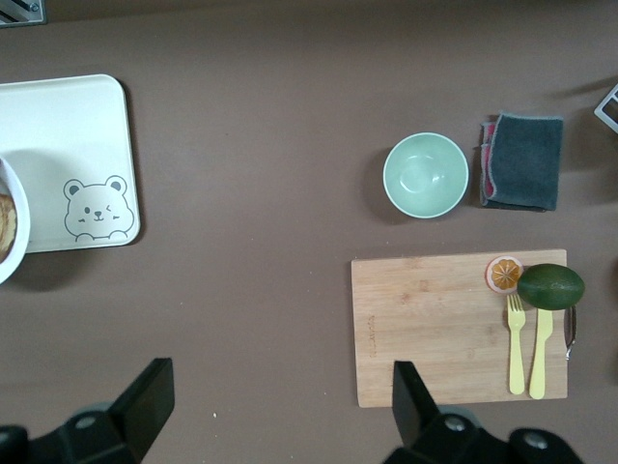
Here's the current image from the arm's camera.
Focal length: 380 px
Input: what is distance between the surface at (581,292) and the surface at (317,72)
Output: 494 mm
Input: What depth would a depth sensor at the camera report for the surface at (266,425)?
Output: 619 mm
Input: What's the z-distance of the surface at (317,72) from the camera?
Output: 571 mm
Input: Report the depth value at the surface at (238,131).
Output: 582 mm
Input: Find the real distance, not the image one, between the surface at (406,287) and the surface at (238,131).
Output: 355 mm
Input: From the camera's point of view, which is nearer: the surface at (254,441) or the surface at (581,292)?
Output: the surface at (581,292)
